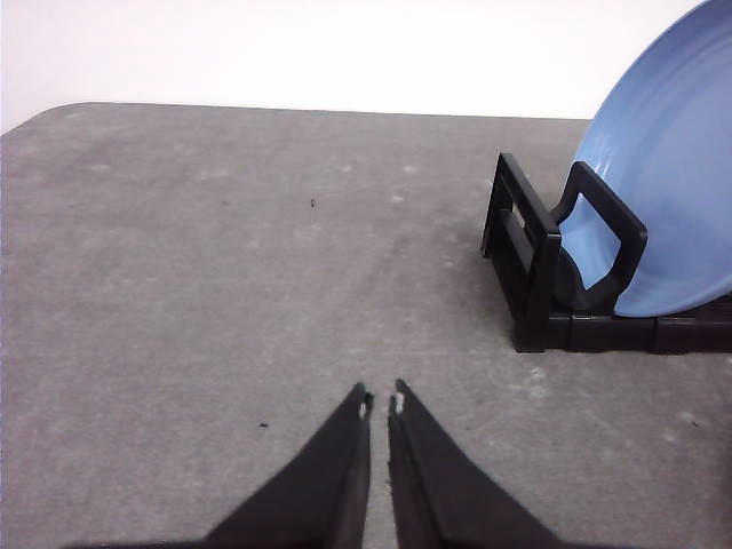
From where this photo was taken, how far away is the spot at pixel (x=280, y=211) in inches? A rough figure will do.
The picture puts the spot at pixel (x=280, y=211) at a depth of 18 inches.

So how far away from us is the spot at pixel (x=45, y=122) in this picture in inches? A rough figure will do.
The camera sees the spot at pixel (x=45, y=122) at a depth of 24 inches.

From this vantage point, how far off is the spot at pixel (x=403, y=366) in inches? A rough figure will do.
The camera's distance to the spot at pixel (x=403, y=366) comes out to 12 inches.

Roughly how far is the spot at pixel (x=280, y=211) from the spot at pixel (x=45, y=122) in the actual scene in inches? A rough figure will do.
The distance separating the spot at pixel (x=280, y=211) and the spot at pixel (x=45, y=122) is roughly 14 inches.

